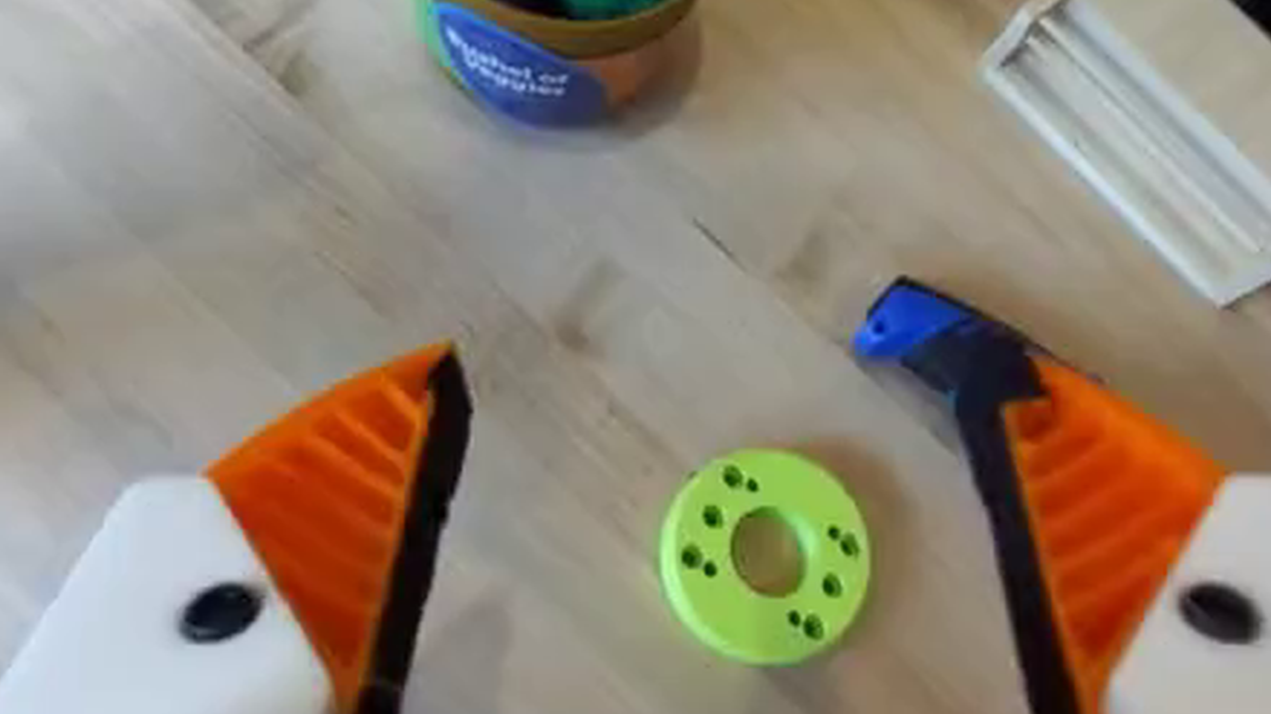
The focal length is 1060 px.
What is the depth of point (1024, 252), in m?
0.545
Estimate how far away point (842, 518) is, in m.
0.451
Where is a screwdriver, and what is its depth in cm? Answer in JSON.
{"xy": [940, 333], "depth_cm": 47.5}
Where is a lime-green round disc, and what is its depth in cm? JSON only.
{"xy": [764, 556], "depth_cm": 44.7}
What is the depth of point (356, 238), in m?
0.462
